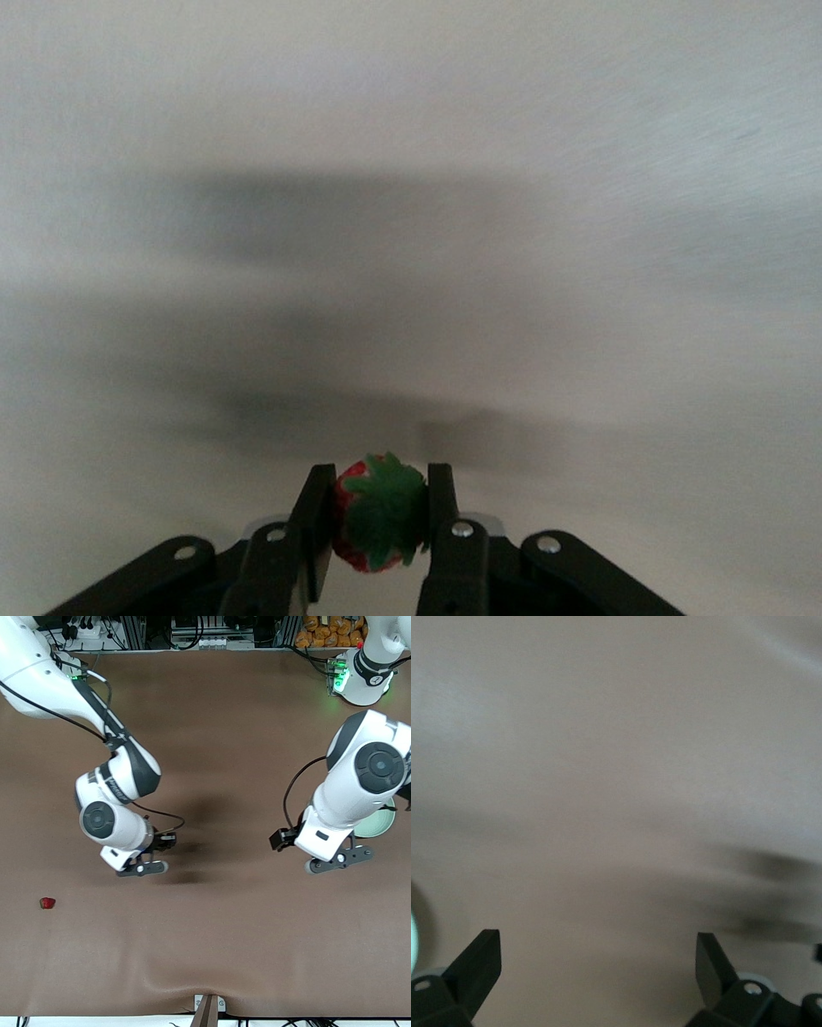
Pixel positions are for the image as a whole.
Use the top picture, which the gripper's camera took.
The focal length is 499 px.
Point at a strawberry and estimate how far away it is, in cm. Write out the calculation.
Location: (376, 514)
Edge pixels: (381, 455), (381, 571)
Apparent size = 571 - 455 = 116 px
Physical size ≈ 3.2 cm
Depth = focal length * physical size / apparent size = 499 * 3.2 / 116 = 13.8 cm
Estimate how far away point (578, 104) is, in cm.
16.2
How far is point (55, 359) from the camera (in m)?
0.233
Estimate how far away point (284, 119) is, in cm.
18.4
